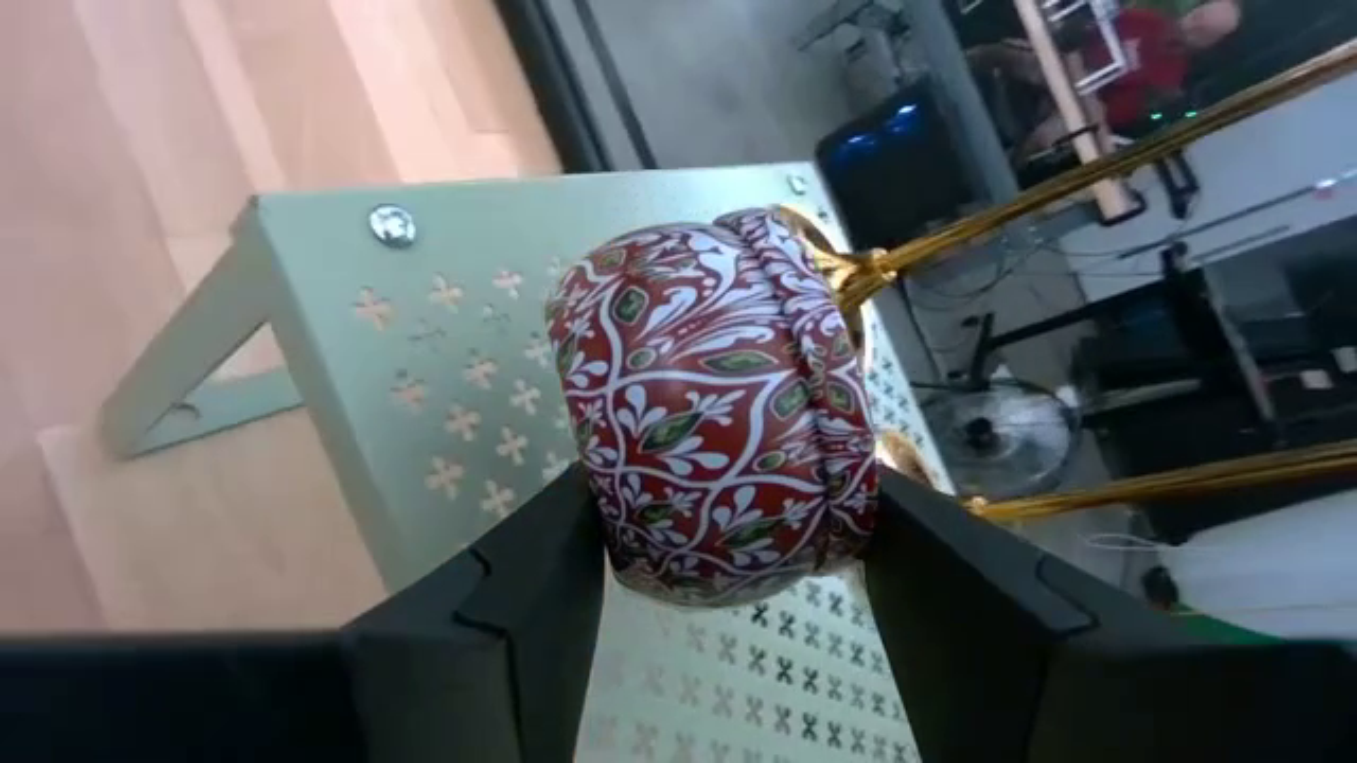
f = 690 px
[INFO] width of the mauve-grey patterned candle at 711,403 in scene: 4cm
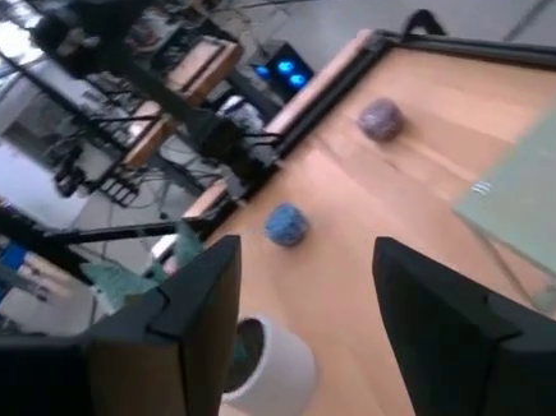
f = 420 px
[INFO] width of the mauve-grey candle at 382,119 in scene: 6cm
